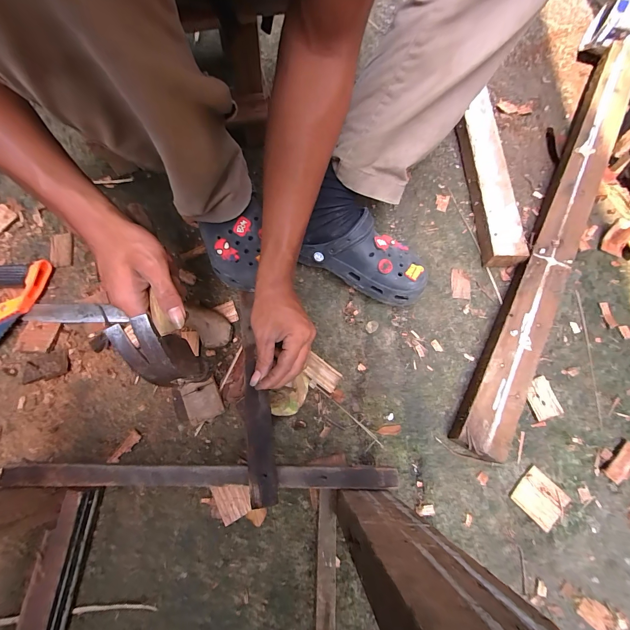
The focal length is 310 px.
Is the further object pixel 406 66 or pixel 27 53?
pixel 406 66

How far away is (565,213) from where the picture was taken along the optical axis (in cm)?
52.4

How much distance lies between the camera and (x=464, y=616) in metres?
0.135

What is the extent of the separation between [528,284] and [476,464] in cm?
28.1

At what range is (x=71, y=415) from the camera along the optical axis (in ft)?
1.486

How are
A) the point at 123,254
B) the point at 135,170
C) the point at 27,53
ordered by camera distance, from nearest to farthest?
the point at 27,53 → the point at 123,254 → the point at 135,170

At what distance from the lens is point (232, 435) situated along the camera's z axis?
0.451 metres

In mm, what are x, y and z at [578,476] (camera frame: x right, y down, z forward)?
(374, 230, 442)

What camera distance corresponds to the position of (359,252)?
0.454 metres

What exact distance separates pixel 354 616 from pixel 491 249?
0.557m

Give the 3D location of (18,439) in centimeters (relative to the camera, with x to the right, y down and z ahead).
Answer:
(-41.9, 17.6, 44.0)

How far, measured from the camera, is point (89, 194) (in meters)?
0.297

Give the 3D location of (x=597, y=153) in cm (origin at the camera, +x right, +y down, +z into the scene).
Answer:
(51.0, -29.1, 56.1)

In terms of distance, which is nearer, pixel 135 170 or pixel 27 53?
pixel 27 53

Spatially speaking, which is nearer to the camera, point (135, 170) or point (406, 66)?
point (406, 66)

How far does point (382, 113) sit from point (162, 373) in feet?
1.256

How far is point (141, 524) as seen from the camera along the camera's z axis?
41.4 cm

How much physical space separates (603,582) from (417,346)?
38.0cm

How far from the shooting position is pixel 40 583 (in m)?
0.353

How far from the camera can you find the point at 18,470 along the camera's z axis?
0.359 metres

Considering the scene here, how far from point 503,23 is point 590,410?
51.6 centimetres

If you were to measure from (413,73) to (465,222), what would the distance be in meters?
0.285

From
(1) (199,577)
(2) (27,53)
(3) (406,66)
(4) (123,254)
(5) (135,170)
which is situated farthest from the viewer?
(5) (135,170)
